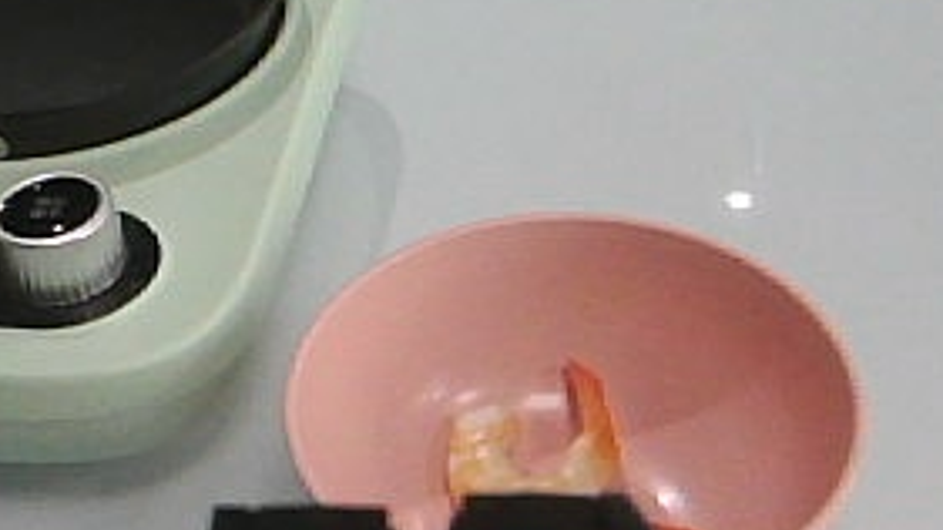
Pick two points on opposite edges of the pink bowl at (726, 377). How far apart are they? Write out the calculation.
Physical span: about 12.8 cm
Edge pixels: (293, 370), (852, 443)
Apparent span = sqrt((852 - 293)^2 + (443 - 370)^2) = 564 px
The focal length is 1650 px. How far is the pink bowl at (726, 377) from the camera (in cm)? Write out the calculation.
Depth = focal length * physical span / apparent span = 1650 * 12.8 / 564 = 37.4 cm
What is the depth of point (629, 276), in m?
0.426
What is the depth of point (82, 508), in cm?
43.7
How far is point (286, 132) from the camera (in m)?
0.472
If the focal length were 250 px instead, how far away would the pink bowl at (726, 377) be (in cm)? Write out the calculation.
Depth = focal length * physical span / apparent span = 250 * 12.8 / 564 = 5.7 cm
